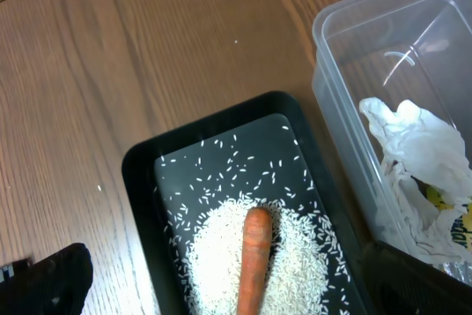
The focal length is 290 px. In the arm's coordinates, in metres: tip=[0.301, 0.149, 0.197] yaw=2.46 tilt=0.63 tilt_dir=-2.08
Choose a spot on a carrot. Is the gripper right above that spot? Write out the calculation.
Carrot: pixel (254, 253)
Where the gripper would land: (246, 223)
Error right in the image ≈ 0.008 m
Error up in the image ≈ -0.027 m
Image right, in the arm's axes = (cos(yaw), sin(yaw)) = (cos(2.46), sin(2.46)) = (-0.777, 0.630)
Image up, in the arm's axes = (-sin(yaw), cos(yaw)) = (-0.630, -0.777)
Move = error right × image right + error up × image up = 0.008 × (-0.777, 0.630) + (-0.027) × (-0.630, -0.777) = (0.011, 0.026) m
Target = tip + move = (0.301, 0.149) + (0.011, 0.026) = (0.312, 0.175) m
Distance to move = √(0.011² + 0.026²) = 0.028 m
Lined up (within 0.02 m)? 0.028 ≥ 0.02, so no
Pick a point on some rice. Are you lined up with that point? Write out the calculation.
Rice: pixel (298, 267)
Where the gripper would land: (246, 223)
Error right in the image ≈ 0.049 m
Error up in the image ≈ -0.043 m
Image right, in the arm's axes = (cos(yaw), sin(yaw)) = (cos(2.46), sin(2.46)) = (-0.777, 0.630)
Image up, in the arm's axes = (-sin(yaw), cos(yaw)) = (-0.630, -0.777)
Move = error right × image right + error up × image up = 0.049 × (-0.777, 0.630) + (-0.043) × (-0.630, -0.777) = (-0.011, 0.064) m
Target = tip + move = (0.301, 0.149) + (-0.011, 0.064) = (0.290, 0.213) m
Distance to move = √((-0.011)² + 0.064²) = 0.065 m
Lined up (within 0.02 m)? 0.065 ≥ 0.02, so no
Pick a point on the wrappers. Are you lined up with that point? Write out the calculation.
Wrappers: pixel (420, 148)
Where the gripper would land: (246, 223)
Error right in the image ≈ 0.156 m
Error up in the image ≈ 0.068 m
Image right, in the arm's axes = (cos(yaw), sin(yaw)) = (cos(2.46), sin(2.46)) = (-0.777, 0.630)
Image up, in the arm's axes = (-sin(yaw), cos(yaw)) = (-0.630, -0.777)
Move = error right × image right + error up × image up = 0.156 × (-0.777, 0.630) + 0.068 × (-0.630, -0.777) = (-0.164, 0.045) m
Target = tip + move = (0.301, 0.149) + (-0.164, 0.045) = (0.137, 0.194) m
Distance to move = √((-0.164)² + 0.045²) = 0.170 m
Lined up (within 0.02 m)? 0.170 ≥ 0.02, so no
